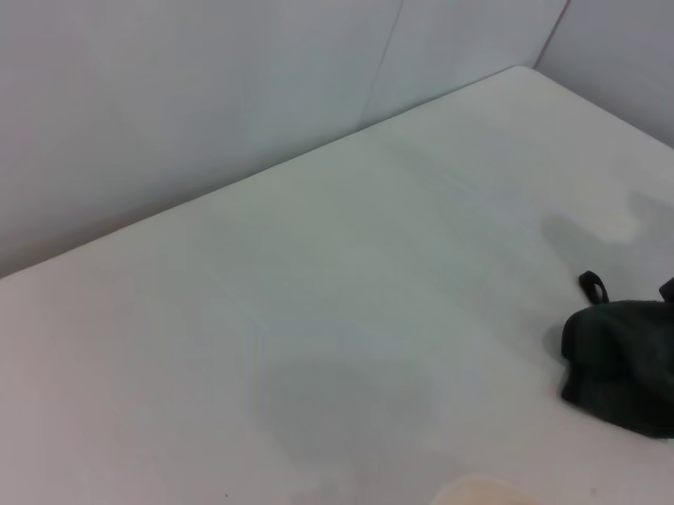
* **distance the rag at 620,363 to the wall at 212,94 (millimetres):** 313
* **depth of the rag at 620,363 (millimetres):** 409
* **the wall at 212,94/the surface at 279,389 farther from lens:** wall at 212,94
* **the surface at 556,339 → the surface at 517,488 length (millimetres):** 135
* **camera distance the surface at 556,339 minus the surface at 517,488 (millimetres):** 101
* **sensor-to-surface at 466,169 distance (millimetres):** 596
* **sensor-to-surface at 183,394 distance (millimetres):** 340
* **the surface at 343,261 distance from lens (millimetres):** 454
